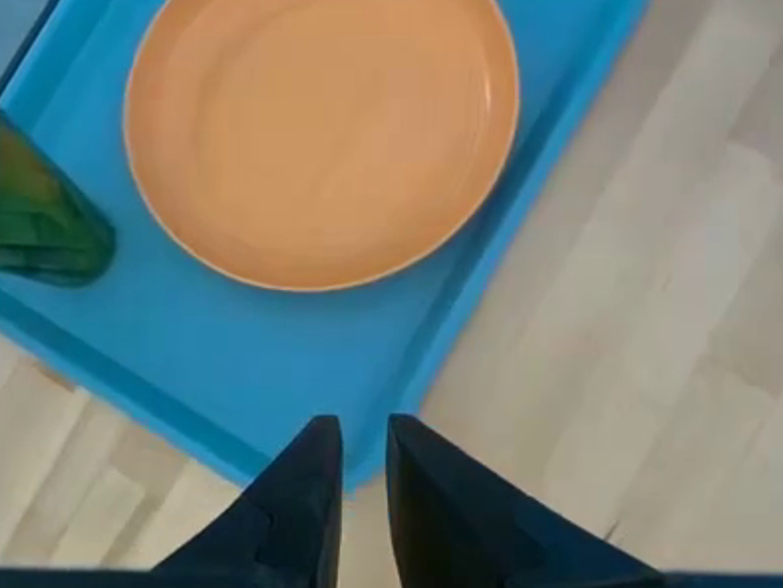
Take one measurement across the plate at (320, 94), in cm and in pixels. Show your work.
Real span: about 24.4 cm
Edge pixels: (126, 132), (513, 132)
Span in the image = 513 - 126 = 387 px
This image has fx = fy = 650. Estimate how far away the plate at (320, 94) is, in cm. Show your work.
Distance = focal length * real span / span in the image = 650 * 24.4 / 387 = 41.0 cm
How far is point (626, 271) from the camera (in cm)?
38.9
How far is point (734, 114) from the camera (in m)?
0.392
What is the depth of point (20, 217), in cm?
32.4
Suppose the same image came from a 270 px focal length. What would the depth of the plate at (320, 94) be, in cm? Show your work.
Distance = focal length * real span / span in the image = 270 * 24.4 / 387 = 17.0 cm
